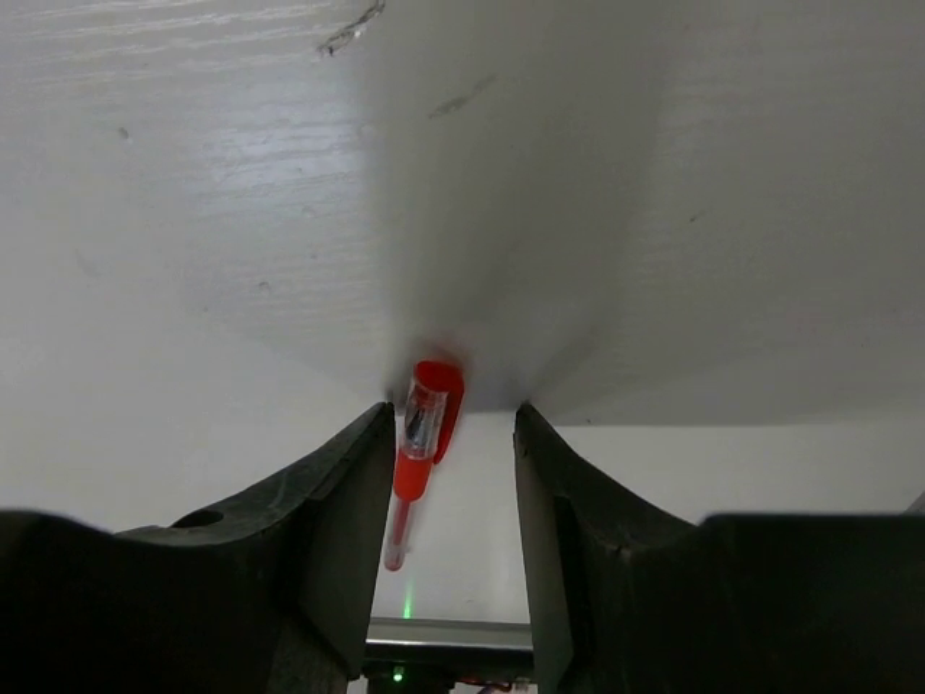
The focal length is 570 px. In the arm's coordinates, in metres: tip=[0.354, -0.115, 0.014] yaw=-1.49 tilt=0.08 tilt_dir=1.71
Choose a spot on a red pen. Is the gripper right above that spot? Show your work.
Red pen: at (438, 386)
Spot straight below the gripper: (453, 415)
Gap right in the image ≈ -0.003 m
Gap up in the image ≈ 0.018 m
Image right, in the arm's axes = (cos(yaw), sin(yaw)) = (cos(-1.49), sin(-1.49)) = (0.081, -0.997)
Image up, in the arm's axes = (-sin(yaw), cos(yaw)) = (0.997, 0.081)
Move = gap right × image right + gap up × image up = -0.003 × (0.081, -0.997) + 0.018 × (0.997, 0.081) = (0.018, 0.004) m
Goal = tip + move = (0.354, -0.115) + (0.018, 0.004) = (0.372, -0.111) m
Length of the move = √(0.018² + 0.004²) = 0.018 m
Lined up (within 0.02 m)? 0.018 < 0.02, so yes
